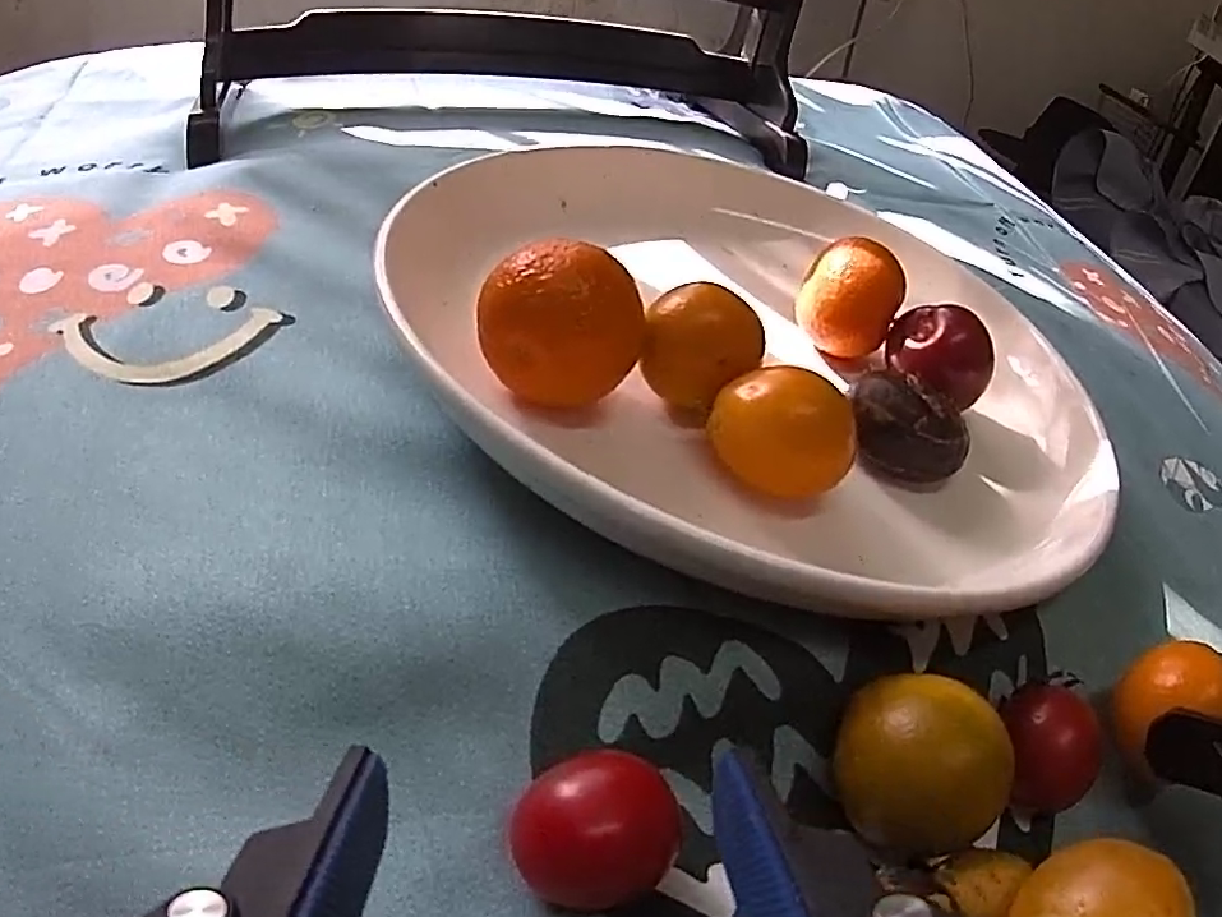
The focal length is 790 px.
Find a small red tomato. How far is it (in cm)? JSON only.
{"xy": [598, 829], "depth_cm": 12.7}
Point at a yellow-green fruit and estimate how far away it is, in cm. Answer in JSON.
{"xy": [921, 763], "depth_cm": 13.5}
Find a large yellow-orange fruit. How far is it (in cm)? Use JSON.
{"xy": [1105, 902], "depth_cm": 9.9}
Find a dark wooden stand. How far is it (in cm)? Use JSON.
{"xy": [496, 44], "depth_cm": 39.0}
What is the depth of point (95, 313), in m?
0.221
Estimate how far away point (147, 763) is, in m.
0.137
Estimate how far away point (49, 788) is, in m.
0.128
